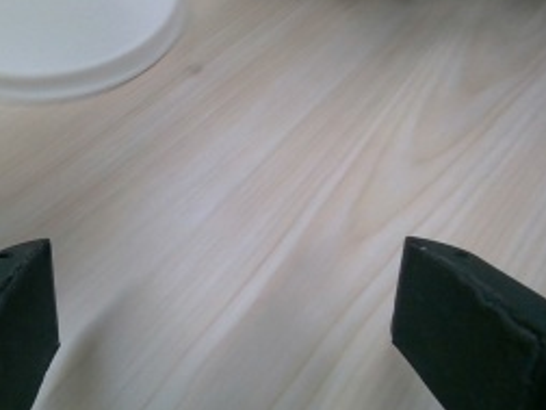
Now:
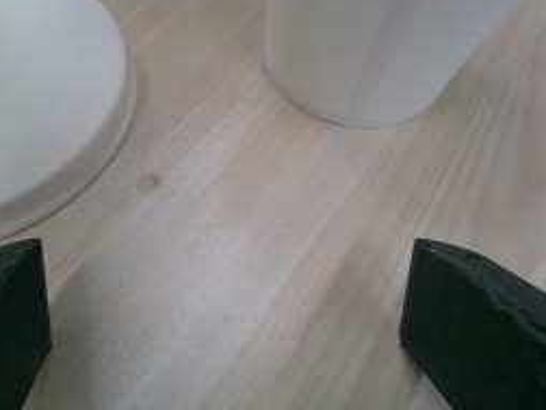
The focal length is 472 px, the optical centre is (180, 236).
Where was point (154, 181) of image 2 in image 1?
[197, 69]
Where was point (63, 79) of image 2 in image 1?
out of view
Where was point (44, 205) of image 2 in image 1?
[117, 75]
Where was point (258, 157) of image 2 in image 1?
[273, 58]
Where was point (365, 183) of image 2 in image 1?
[351, 79]
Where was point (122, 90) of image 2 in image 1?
[175, 4]
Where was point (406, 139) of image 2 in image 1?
[384, 54]
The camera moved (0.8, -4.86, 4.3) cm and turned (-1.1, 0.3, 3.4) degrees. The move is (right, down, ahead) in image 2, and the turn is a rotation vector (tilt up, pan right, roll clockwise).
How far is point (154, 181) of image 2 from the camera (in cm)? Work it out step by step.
In image 1: (197, 69)
Lens distortion: small
Corrected for the turn = (197, 69) rotated by (1.1, -0.3, -3.4) degrees = (184, 58)
Parallax in y = 58 - 181 = -123 px
Pixels from centre = 58 - 236 = -178 px
Depth = (focal length × move down - pixels from centre × move ahead) / parallax = (472 × (-4.86) - (-178) × 4.3) / (-123) = (-2293.92 - (-765.4)) / (-123) = -1528.52 / (-123) = 12.4 cm
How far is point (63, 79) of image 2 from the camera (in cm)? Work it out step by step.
In image 1: out of view, so can't triangulate
Estimated depth ≈ 12.9 cm
